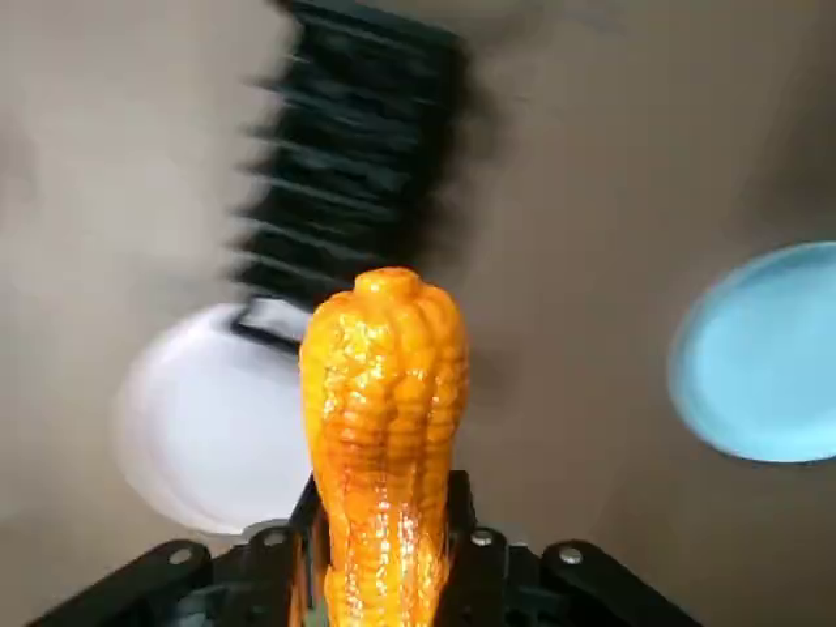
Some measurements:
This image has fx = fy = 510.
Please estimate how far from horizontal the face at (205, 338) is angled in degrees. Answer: 38 degrees
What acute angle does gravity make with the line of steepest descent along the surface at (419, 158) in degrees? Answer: 39 degrees
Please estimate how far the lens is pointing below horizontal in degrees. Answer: 66 degrees
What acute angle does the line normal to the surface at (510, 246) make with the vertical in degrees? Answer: 0 degrees
